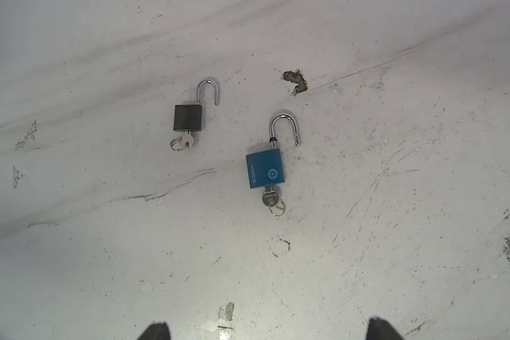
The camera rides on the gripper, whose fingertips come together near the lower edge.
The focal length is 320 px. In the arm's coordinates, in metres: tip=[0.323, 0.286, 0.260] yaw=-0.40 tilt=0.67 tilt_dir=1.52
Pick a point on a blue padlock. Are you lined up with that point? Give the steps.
Blue padlock: at (265, 162)
Where the gripper would land, going straight down: (323, 247)
Offset right in the image: about -0.056 m
Offset up in the image: about 0.083 m
Image right, in the arm's axes = (cos(yaw), sin(yaw)) = (cos(-0.40), sin(-0.40)) = (0.921, -0.389)
Image up, in the arm's axes = (-sin(yaw), cos(yaw)) = (0.389, 0.921)
Move = offset right * image right + offset up * image up = -0.056 * (0.921, -0.389) + 0.083 * (0.389, 0.921) = (-0.019, 0.098) m
Target = tip + move = (0.323, 0.286) + (-0.019, 0.098) = (0.304, 0.384) m
Length of the move = sqrt((-0.019)^2 + 0.098^2) = 0.100 m
Lined up (within 0.02 m)? 0.100 >= 0.02, so no
